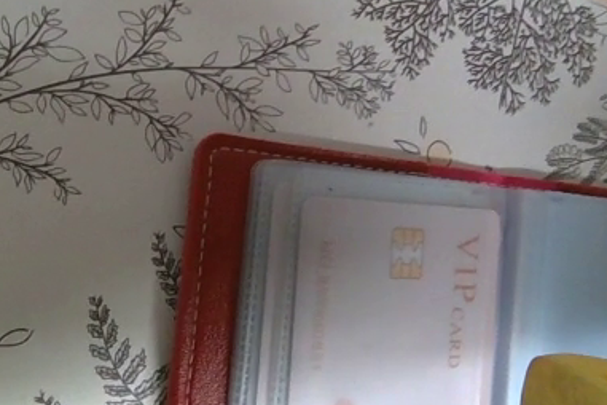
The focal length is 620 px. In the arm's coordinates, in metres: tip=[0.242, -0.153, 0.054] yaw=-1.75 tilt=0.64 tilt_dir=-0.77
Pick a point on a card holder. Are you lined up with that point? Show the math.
Card holder: pixel (204, 375)
Where the gripper would land if lowered vertically: (194, 331)
Error right in the image ≈ 0.003 m
Error up in the image ≈ -0.009 m
Image right, in the arm's axes = (cos(yaw), sin(yaw)) = (cos(-1.75), sin(-1.75)) = (-0.178, -0.984)
Image up, in the arm's axes = (-sin(yaw), cos(yaw)) = (0.984, -0.178)
Move = error right · image right + error up · image up = 0.003 · (-0.178, -0.984) + (-0.009) · (0.984, -0.178) = (-0.009, -0.001) m
New position = tip + move = (0.242, -0.153) + (-0.009, -0.001) = (0.233, -0.154) m
Length of the move = √((-0.009)² + (-0.001)²) = 0.009 m
Lined up (within 0.02 m)? 0.009 < 0.02, so yes
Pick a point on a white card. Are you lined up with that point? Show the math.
White card: pixel (395, 286)
Where the gripper would land if lowered vertically: (194, 331)
Error right in the image ≈ 0.046 m
Error up in the image ≈ 0.007 m
Image right, in the arm's axes = (cos(yaw), sin(yaw)) = (cos(-1.75), sin(-1.75)) = (-0.178, -0.984)
Image up, in the arm's axes = (-sin(yaw), cos(yaw)) = (0.984, -0.178)
Move = error right · image right + error up · image up = 0.046 · (-0.178, -0.984) + 0.007 · (0.984, -0.178) = (-0.001, -0.047) m
New position = tip + move = (0.242, -0.153) + (-0.001, -0.047) = (0.241, -0.200) m
Length of the move = √((-0.001)² + (-0.047)²) = 0.047 m
Lined up (within 0.02 m)? 0.047 ≥ 0.02, so no
